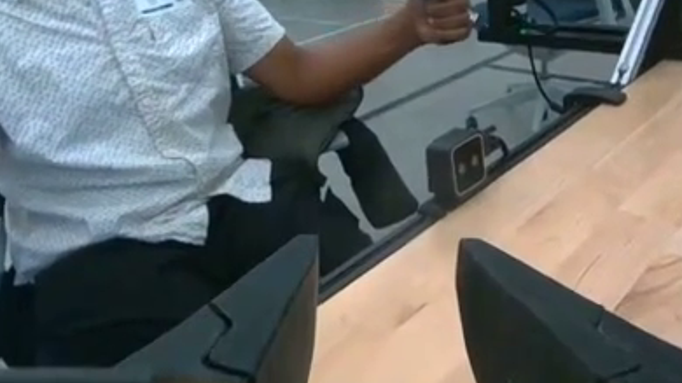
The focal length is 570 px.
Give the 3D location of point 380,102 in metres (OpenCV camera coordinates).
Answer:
(0.200, -0.454, 2.850)

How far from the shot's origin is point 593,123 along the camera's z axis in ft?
1.881

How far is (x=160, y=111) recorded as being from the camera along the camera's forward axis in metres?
0.755

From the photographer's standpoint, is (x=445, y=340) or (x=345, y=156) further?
(x=345, y=156)

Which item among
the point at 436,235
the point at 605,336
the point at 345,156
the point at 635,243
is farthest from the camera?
the point at 345,156

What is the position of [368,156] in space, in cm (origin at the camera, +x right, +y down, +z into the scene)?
(5.3, -6.9, 109.3)

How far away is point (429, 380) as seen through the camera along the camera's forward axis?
323 millimetres

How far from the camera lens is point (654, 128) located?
54.1 cm

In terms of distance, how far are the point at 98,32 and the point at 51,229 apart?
266mm

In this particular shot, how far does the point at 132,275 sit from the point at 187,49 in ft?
1.013

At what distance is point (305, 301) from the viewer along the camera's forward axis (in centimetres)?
8.6

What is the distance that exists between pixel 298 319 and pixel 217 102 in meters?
0.787

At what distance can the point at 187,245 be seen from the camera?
803mm

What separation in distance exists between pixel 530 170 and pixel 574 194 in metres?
0.054

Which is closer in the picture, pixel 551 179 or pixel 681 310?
pixel 681 310

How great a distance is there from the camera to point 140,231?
0.774 meters

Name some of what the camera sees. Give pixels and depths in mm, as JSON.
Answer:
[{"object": "person", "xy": [105, 105], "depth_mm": 713}]

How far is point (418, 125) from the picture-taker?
100.02 inches
